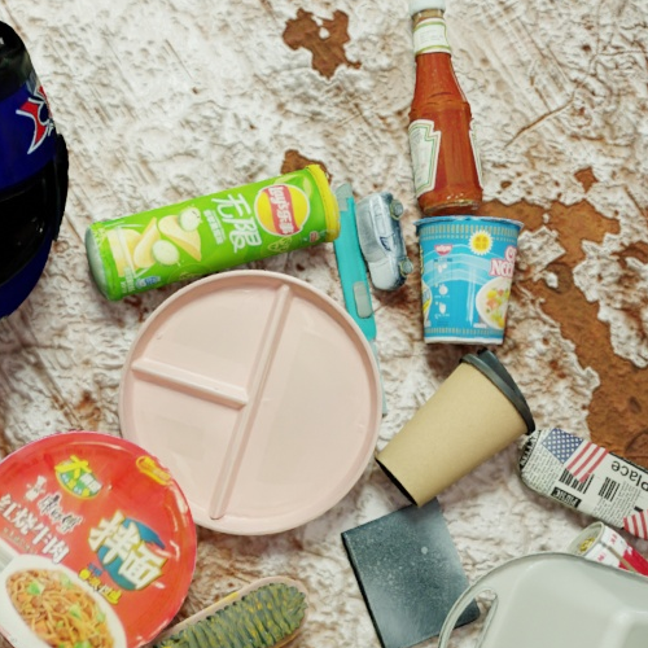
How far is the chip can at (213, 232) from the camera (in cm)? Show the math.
Opposite edges: (88, 266), (337, 200)
Physical size parallel to the image plane ≈ 22.7 cm
Apparent size = √((337 - 88)² + (266 - 200)²) = 258 px
Focal length ≈ 1190 px
Distance = focal length × physical size / apparent size = 1190 × 22.7 / 258 = 104.7 cm
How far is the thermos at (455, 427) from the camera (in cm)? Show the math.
Opposite edges: (383, 471), (514, 382)
Physical size parallel to the image plane ≈ 14.1 cm
Apparent size = √((514 - 383)² + (471 - 382)²) = 158 px
Distance = focal length × physical size / apparent size = 1190 × 14.1 / 158 = 106.2 cm
